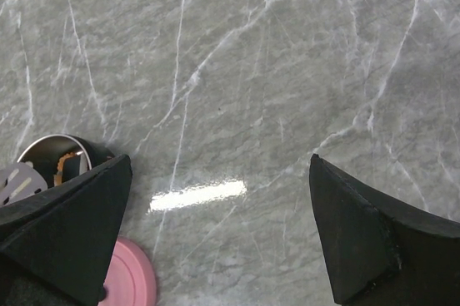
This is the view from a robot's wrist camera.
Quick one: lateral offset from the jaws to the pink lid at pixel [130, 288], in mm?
left 105 mm

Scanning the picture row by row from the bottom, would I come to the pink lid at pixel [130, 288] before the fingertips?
yes

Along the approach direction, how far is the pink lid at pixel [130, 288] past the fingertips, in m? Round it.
0.01 m

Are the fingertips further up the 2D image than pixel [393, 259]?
yes

